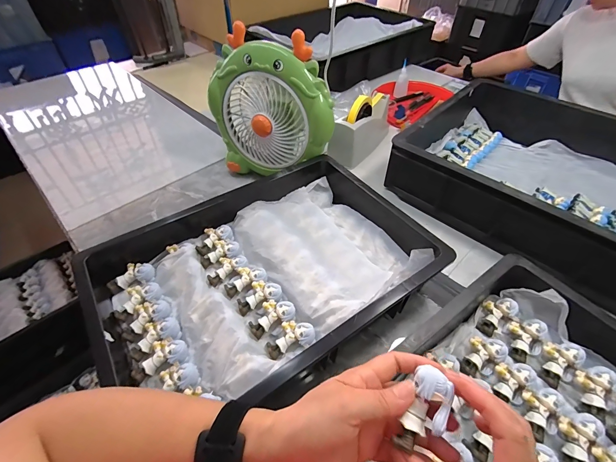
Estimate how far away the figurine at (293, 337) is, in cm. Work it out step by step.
Endpoints: (265, 347), (314, 327)
Actual size ≈ 6.8 cm
Size in pixels = √((314 − 265)² + (347 − 327)²) = 53 px
Focal length ≈ 310 px
Depth = focal length × actual size ÷ size in pixels = 310 × 6.8 ÷ 53 = 39.8 cm
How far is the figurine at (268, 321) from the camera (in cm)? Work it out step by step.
Endpoints: (250, 332), (294, 305)
Actual size ≈ 6.9 cm
Size in pixels = √((294 − 250)² + (332 − 305)²) = 52 px
Depth = focal length × actual size ÷ size in pixels = 310 × 6.9 ÷ 52 = 41.1 cm
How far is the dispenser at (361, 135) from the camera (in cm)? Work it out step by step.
Endpoints: (388, 95), (331, 157)
Actual size ≈ 20.1 cm
Size in pixels = √((388 − 331)² + (157 − 95)²) = 84 px
Depth = focal length × actual size ÷ size in pixels = 310 × 20.1 ÷ 84 = 74.2 cm
